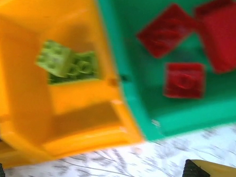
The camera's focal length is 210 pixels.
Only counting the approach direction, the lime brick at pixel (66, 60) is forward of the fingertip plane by 0.145 meters.
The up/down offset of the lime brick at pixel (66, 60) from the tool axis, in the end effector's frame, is 0.009 meters up.
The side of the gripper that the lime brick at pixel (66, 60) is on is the left.
